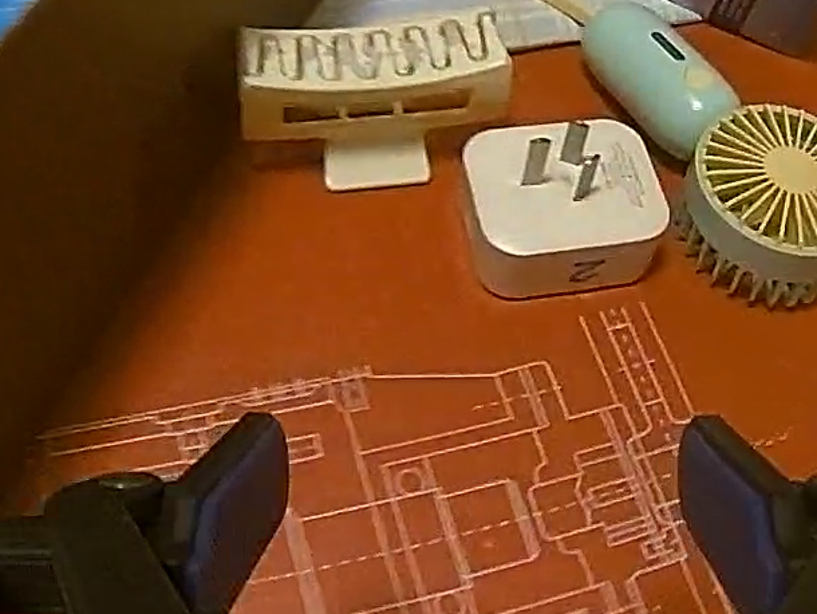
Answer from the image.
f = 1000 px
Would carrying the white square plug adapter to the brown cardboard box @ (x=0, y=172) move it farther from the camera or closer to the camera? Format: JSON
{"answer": "closer"}

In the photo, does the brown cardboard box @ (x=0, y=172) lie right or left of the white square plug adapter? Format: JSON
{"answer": "left"}

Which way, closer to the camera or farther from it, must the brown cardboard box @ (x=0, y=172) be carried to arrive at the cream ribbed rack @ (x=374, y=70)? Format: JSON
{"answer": "farther"}

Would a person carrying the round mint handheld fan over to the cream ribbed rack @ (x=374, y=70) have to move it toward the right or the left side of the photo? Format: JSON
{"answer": "left"}

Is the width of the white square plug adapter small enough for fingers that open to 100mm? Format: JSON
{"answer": true}

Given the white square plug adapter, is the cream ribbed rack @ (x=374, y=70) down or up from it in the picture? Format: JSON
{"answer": "up"}

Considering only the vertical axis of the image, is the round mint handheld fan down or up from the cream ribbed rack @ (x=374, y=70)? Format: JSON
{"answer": "down"}

